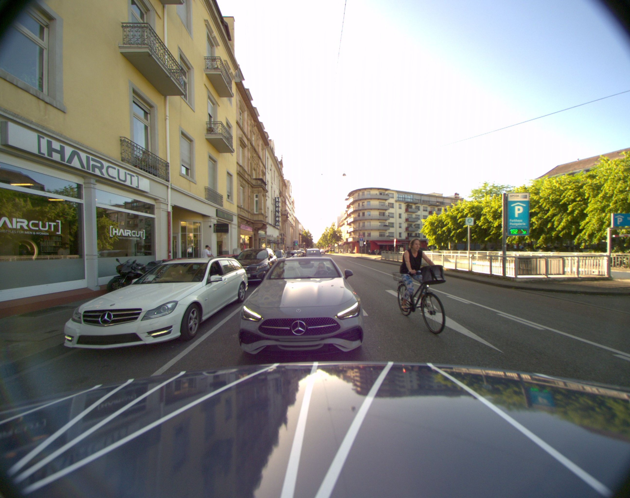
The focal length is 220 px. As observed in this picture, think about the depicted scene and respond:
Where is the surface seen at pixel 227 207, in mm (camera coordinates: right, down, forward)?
(-6784, -3358, 16887)

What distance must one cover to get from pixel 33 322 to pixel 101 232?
124 ft

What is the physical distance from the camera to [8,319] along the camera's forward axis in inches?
189

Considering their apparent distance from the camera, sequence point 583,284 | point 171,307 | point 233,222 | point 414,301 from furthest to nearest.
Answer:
1. point 233,222
2. point 583,284
3. point 414,301
4. point 171,307

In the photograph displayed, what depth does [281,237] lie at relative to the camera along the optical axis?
3901 centimetres

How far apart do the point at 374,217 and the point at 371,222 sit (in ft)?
5.52

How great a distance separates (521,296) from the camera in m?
7.93

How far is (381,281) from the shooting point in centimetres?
1114

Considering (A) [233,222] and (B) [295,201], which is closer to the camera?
(A) [233,222]

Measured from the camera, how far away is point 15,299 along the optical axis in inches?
202

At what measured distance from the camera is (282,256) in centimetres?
1743

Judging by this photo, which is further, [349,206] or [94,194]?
[349,206]

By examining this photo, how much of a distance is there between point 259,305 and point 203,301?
187 centimetres

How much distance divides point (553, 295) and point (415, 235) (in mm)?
63827

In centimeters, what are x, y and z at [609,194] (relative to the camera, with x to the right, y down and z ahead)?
(1787, -347, 1350)

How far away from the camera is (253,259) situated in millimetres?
12007

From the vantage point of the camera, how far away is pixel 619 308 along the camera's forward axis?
619 centimetres

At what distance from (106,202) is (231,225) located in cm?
1077

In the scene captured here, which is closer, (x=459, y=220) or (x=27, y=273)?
(x=27, y=273)

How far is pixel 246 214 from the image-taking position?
21676 mm

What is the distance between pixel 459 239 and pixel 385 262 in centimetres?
1253

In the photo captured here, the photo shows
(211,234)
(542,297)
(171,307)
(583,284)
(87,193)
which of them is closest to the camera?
(171,307)

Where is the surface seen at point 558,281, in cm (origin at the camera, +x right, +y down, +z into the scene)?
(1029, 126, 939)
